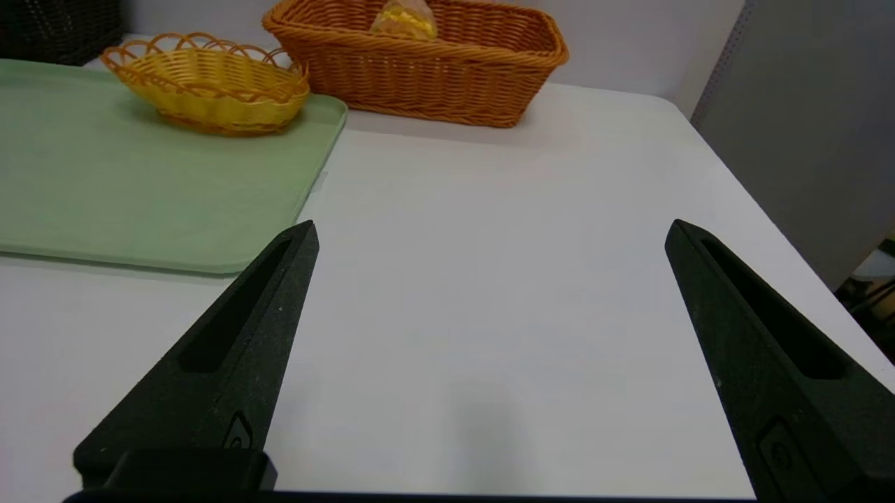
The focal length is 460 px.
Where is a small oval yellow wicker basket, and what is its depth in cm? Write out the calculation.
Pixel: (222, 91)
Edges: (102, 62), (303, 102)
Size in pixels = sqrt((303 - 102)^2 + (102 - 62)^2) = 205 px
True size ≈ 16.7 cm
Depth = focal length * true size / size in pixels = 460 * 16.7 / 205 = 37.5 cm
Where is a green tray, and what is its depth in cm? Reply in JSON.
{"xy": [131, 191], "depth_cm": 33.4}
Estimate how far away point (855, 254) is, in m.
0.766
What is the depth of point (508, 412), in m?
0.231
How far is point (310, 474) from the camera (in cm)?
19.8
